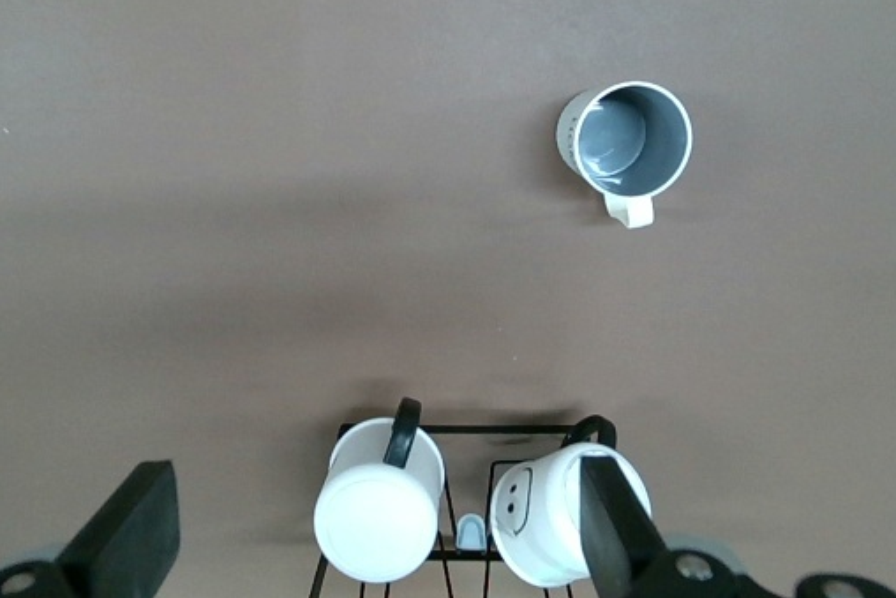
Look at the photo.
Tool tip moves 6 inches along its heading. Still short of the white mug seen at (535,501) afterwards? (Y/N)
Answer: Y.
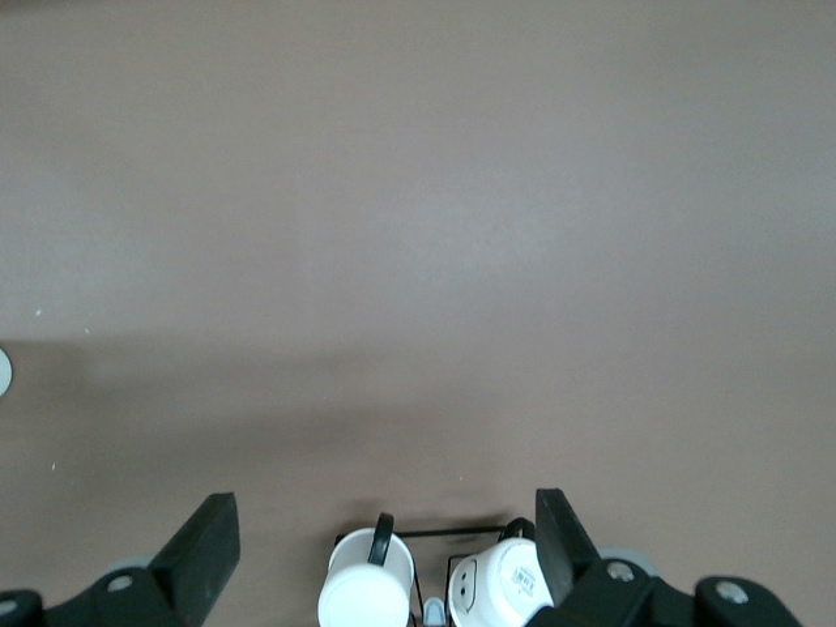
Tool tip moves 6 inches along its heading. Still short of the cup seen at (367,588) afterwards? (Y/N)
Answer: Y.
